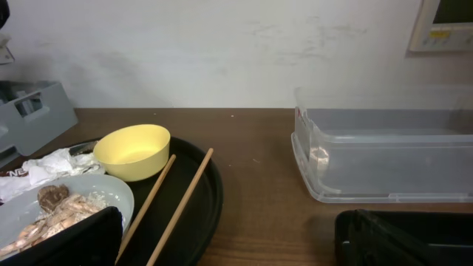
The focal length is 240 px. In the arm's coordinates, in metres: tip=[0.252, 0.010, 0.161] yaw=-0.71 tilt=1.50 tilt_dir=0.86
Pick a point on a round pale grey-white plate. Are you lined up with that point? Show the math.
Round pale grey-white plate: pixel (20, 211)
Where the gripper would land if it went straight down: below the image
Offset right in the image ~ -0.294 m
Offset up in the image ~ 0.163 m
Image right, in the arm's axes = (cos(yaw), sin(yaw)) = (cos(-0.71), sin(-0.71)) = (0.758, -0.652)
Image up, in the arm's axes = (-sin(yaw), cos(yaw)) = (0.652, 0.758)
Move = offset right * image right + offset up * image up = -0.294 * (0.758, -0.652) + 0.163 * (0.652, 0.758) = (-0.117, 0.315) m
Goal = tip + move = (0.252, 0.010) + (-0.117, 0.315) = (0.135, 0.325) m
Distance to move = sqrt((-0.117)**2 + 0.315**2) = 0.336 m
Lined up (within 0.02 m)? 0.336 >= 0.02, so no
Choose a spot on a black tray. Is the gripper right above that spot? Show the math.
Black tray: pixel (442, 229)
Where the gripper would land if it went straight down: below the image
Offset right in the image ~ 0.218 m
Offset up in the image ~ 0.110 m
Image right, in the arm's axes = (cos(yaw), sin(yaw)) = (cos(-0.71), sin(-0.71)) = (0.758, -0.652)
Image up, in the arm's axes = (-sin(yaw), cos(yaw)) = (0.652, 0.758)
Move = offset right * image right + offset up * image up = 0.218 * (0.758, -0.652) + 0.110 * (0.652, 0.758) = (0.237, -0.059) m
Goal = tip + move = (0.252, 0.010) + (0.237, -0.059) = (0.489, -0.049) m
Distance to move = sqrt(0.237**2 + (-0.059)**2) = 0.244 m
Lined up (within 0.02 m)? 0.244 >= 0.02, so no
